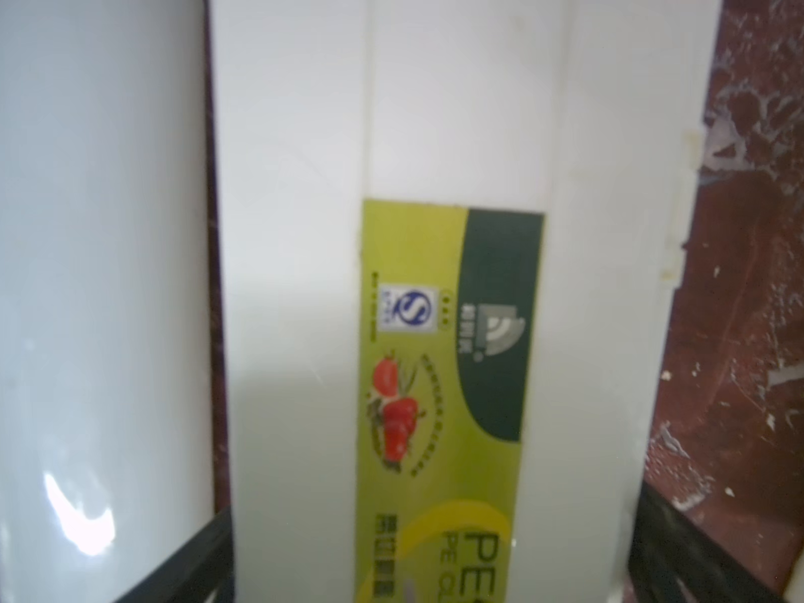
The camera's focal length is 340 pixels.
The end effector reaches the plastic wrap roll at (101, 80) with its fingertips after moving 5.0 in to the left, 3.9 in up and 3.1 in forward.
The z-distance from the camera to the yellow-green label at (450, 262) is 2.3 in.
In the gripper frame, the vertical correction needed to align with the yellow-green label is 2.6 in up.
